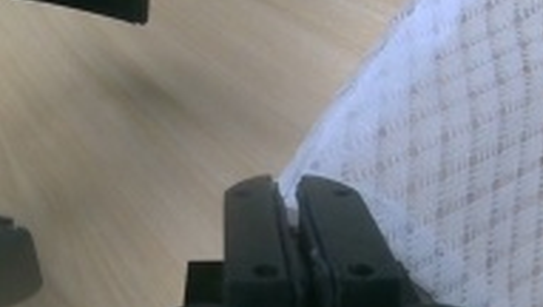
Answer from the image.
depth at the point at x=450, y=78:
5.4 in
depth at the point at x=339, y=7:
7.5 in
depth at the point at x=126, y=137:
9.0 in
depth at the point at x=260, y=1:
8.4 in
